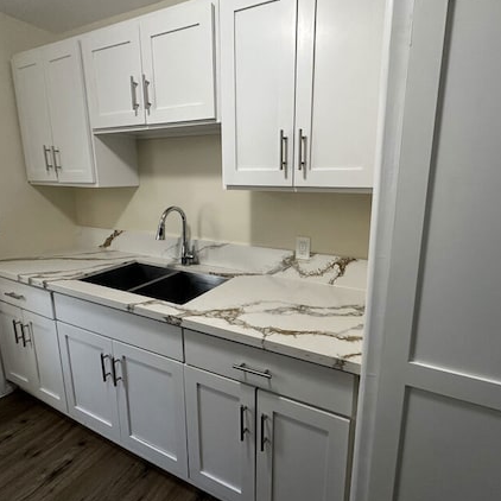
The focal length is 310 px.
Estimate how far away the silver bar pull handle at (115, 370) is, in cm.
146.6
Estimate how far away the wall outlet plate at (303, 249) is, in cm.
162.1
